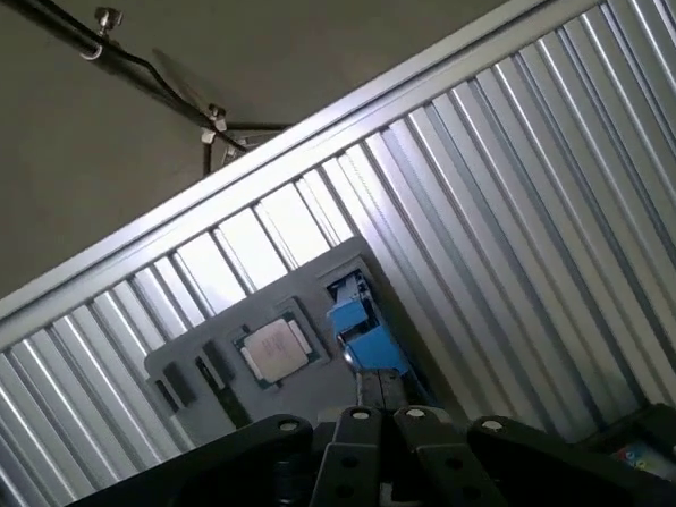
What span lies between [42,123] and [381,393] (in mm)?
1315

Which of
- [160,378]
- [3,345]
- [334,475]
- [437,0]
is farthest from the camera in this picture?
[437,0]

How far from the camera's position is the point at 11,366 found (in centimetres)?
37.2

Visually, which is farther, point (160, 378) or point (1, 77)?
point (1, 77)

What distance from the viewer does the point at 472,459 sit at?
0.088m

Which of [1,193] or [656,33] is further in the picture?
[1,193]

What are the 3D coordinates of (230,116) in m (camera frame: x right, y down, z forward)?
(-0.270, -0.346, 1.137)

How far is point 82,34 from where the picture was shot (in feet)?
1.330

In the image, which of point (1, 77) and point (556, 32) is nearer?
point (556, 32)

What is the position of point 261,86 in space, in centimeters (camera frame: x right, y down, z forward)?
(-19.1, -41.8, 112.9)

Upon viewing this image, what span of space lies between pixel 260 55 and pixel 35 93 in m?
0.578

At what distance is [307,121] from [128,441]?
12.00 inches

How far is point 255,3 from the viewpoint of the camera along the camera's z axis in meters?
1.116

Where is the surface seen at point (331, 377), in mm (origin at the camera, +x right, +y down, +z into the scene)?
(-5, 101, 364)

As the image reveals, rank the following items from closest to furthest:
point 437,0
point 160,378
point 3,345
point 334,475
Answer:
point 334,475 → point 160,378 → point 3,345 → point 437,0

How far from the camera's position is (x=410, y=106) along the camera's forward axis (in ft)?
1.165

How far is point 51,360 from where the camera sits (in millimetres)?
371

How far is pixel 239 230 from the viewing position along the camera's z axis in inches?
14.28

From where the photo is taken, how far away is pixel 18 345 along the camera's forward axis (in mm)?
370

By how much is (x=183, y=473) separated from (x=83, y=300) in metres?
0.331

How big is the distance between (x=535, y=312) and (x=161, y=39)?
3.704ft

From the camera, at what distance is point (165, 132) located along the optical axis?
45.16 inches

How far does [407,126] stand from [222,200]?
0.159m
